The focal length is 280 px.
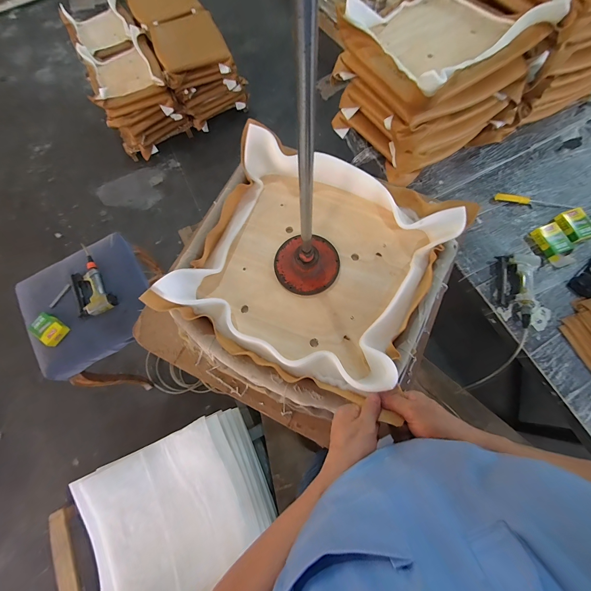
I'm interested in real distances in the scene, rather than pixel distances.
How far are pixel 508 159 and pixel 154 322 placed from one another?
1.406 m

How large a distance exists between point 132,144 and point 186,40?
0.735 m

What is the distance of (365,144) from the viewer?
1173 millimetres

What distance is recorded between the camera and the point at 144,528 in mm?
1074

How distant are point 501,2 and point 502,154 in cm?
47.1

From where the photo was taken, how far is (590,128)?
112.5 cm

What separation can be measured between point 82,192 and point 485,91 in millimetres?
2445

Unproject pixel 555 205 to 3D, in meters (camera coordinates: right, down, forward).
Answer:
(0.970, -0.337, 1.059)

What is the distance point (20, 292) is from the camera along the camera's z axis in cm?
106.9

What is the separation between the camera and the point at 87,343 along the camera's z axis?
1.025 m

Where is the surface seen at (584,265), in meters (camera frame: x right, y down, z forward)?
(0.999, -0.103, 0.982)

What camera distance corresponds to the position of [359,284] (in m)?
0.639

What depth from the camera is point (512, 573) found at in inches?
6.74

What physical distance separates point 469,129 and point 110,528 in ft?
6.537

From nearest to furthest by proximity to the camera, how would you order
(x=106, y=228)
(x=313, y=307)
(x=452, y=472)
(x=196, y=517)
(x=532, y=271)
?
(x=452, y=472) < (x=313, y=307) < (x=532, y=271) < (x=196, y=517) < (x=106, y=228)

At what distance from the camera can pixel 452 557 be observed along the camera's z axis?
189 millimetres

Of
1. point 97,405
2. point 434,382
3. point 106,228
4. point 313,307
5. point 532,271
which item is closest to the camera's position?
point 313,307

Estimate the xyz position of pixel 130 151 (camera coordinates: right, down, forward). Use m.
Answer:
(-1.158, -1.016, 2.001)

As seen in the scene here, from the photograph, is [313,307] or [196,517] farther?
[196,517]

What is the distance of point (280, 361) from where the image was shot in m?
0.553

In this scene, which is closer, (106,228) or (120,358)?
(120,358)

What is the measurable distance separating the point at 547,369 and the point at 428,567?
0.993 m

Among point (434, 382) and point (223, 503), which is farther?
point (434, 382)
